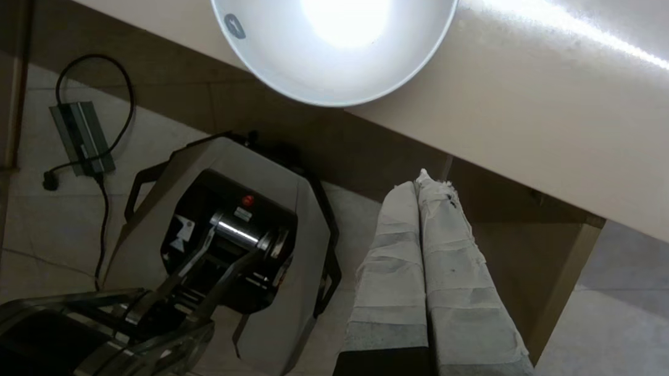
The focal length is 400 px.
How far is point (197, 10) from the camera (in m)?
0.245
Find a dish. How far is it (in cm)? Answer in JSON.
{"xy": [334, 45], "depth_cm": 23.6}
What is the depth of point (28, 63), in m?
1.238
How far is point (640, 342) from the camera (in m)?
1.354
